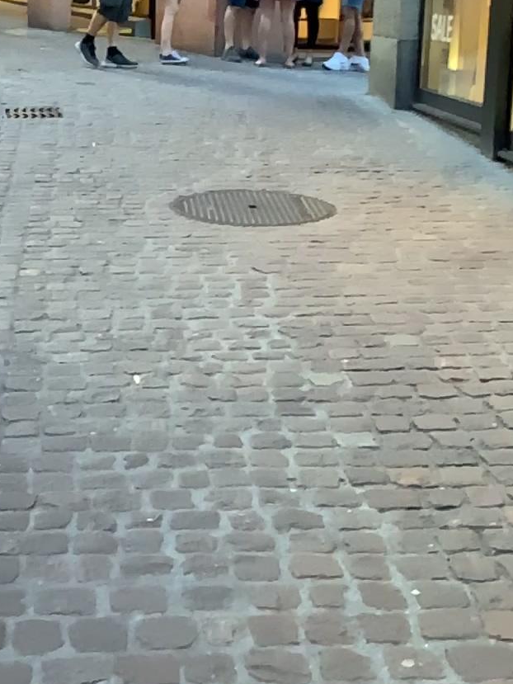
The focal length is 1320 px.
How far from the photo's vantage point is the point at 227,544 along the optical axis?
8.87 feet

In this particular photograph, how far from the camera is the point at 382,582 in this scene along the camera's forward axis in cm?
258

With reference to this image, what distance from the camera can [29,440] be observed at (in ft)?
10.4

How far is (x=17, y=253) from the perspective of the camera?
187 inches

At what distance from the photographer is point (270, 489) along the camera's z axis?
2961 mm

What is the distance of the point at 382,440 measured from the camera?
10.6 feet

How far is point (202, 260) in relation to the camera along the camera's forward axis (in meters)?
4.72

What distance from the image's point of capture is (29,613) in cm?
241
